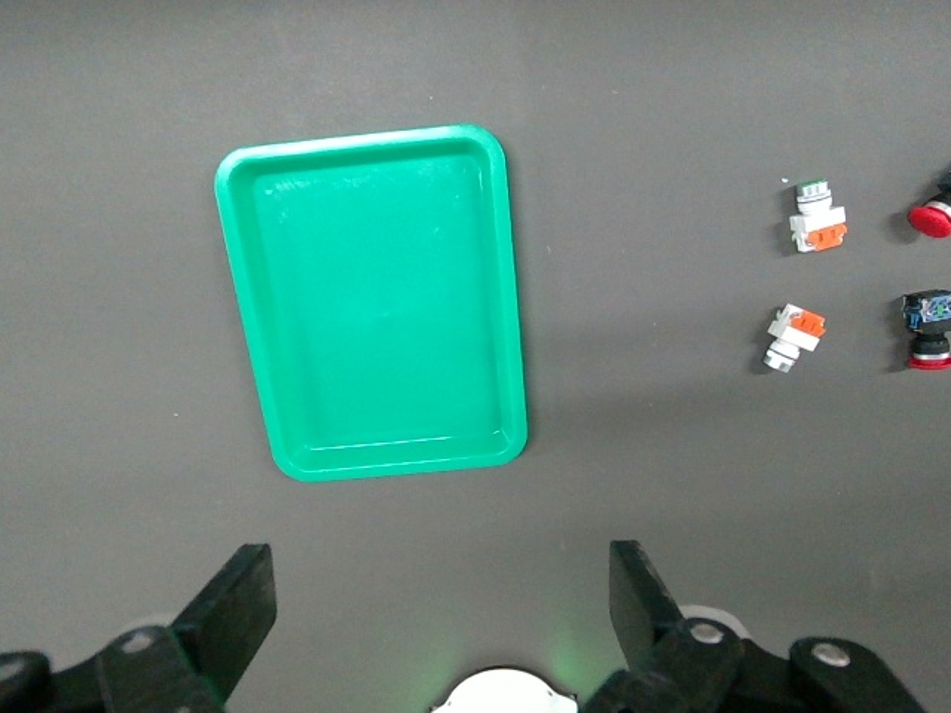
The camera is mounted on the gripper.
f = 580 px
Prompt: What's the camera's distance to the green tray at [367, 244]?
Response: approximately 0.561 meters

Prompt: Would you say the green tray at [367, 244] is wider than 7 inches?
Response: yes

